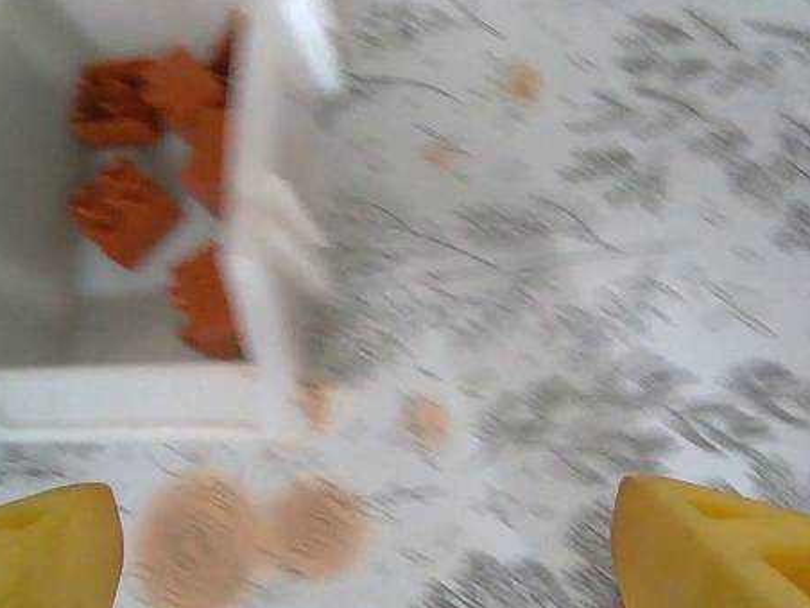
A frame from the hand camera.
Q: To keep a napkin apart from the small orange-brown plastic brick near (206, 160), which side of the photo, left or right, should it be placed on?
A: right
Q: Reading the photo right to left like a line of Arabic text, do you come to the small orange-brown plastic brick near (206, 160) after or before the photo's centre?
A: after
